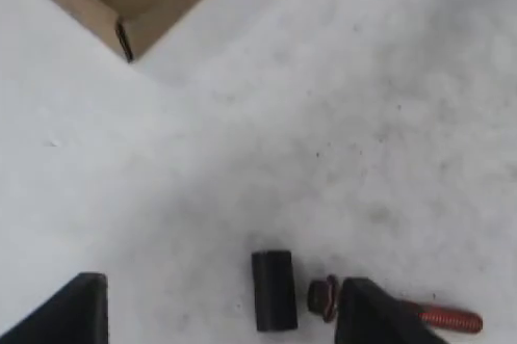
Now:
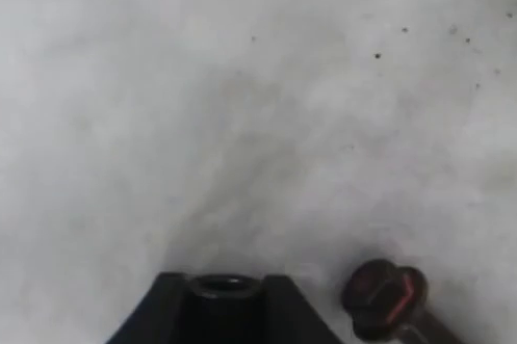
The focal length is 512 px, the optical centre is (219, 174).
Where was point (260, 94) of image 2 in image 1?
[253, 174]
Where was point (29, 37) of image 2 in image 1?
[145, 141]
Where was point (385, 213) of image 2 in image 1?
[316, 239]
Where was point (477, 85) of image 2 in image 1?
[360, 178]
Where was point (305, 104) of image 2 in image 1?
[275, 181]
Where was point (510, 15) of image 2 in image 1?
[374, 146]
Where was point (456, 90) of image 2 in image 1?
[350, 180]
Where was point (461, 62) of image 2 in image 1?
[351, 167]
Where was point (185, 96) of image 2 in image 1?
[216, 172]
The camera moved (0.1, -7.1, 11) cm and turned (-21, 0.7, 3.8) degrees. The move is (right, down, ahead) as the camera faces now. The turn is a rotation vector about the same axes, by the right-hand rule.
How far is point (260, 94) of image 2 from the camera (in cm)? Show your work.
Same point in image 1: (253, 174)
Lens distortion: small
Corrected for the turn = (253, 174) rotated by (21, -0.7, -3.8) degrees = (242, -25)
Disparity in y = -25 - 94 = -119 px
Pixels from centre = -25 - 174 = -199 px
Depth = (focal length * move down - pixels from centre * move ahead) / disparity = (512 * (-7.1) - (-199) * 11) / (-119) = (-3635.2 - (-2189)) / (-119) = -1446.2 / (-119) = 12.2 cm
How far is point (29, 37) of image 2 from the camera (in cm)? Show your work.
Same point in image 1: (145, 141)
Lens distortion: small
Corrected for the turn = (145, 141) rotated by (21, -0.7, -3.8) degrees = (122, -55)
Disparity in x = 122 - 29 = 93 px
Pixels from centre = 122 - 219 = -97 px
Depth = (focal length * move right - pixels from centre * move ahead) / disparity = (512 * 0.1 - (-97) * 11) / 93 = (51.2 - (-1067)) / 93 = 1118.2 / 93 = 12.0 cm
